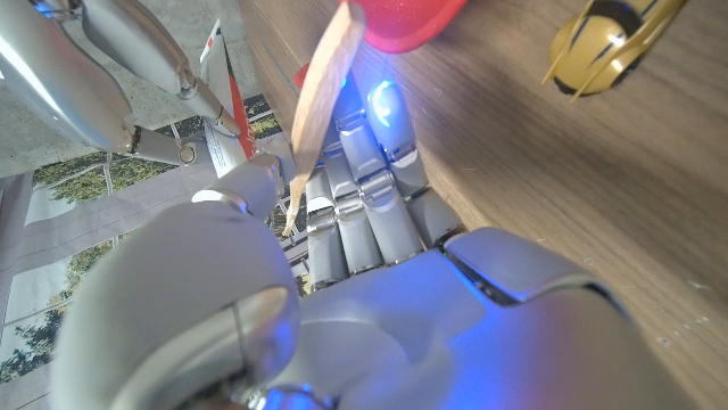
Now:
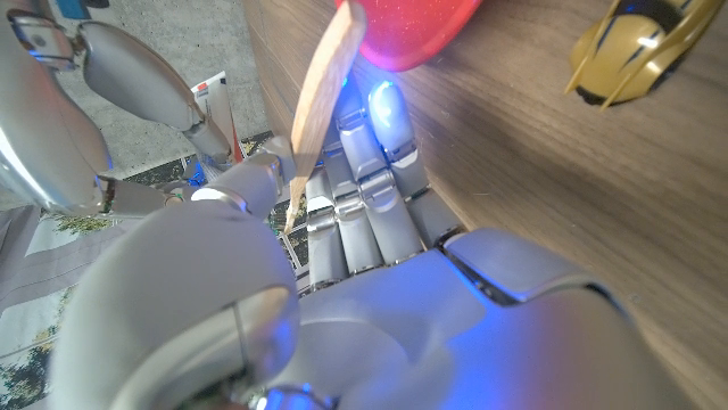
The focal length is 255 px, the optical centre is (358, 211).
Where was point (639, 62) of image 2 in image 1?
[605, 60]
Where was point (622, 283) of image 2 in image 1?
[580, 249]
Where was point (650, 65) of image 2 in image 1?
[614, 63]
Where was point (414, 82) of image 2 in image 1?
[410, 58]
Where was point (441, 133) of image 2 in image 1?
[434, 109]
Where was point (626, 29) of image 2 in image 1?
[595, 29]
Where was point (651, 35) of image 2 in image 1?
[616, 36]
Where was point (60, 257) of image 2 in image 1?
[61, 226]
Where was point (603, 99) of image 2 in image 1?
[574, 91]
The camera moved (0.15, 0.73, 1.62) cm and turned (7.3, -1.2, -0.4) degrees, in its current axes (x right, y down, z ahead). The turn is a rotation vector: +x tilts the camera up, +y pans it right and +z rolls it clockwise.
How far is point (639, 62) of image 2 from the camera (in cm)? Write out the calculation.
In image 1: (605, 60)
Lens distortion: small, but non-square pixels can throw off triangulation
Depth ≈ 9.3 cm
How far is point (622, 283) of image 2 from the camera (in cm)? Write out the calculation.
In image 1: (580, 249)
Lens distortion: small
Without the rotation = (580, 249) rotated by (-7.3, 1.2, 0.4) degrees = (596, 286)
Disparity in x = 596 − 622 = -26 px
Pixels from centre = 596 − 358 = 238 px
Depth = (focal length × move right − pixels from centre × move ahead) / disparity = (255 × 0.15 − 238 × 1.62) / (-26) = (38.25 − 385.56) / (-26) = -347.31 / (-26) = 13.4 cm
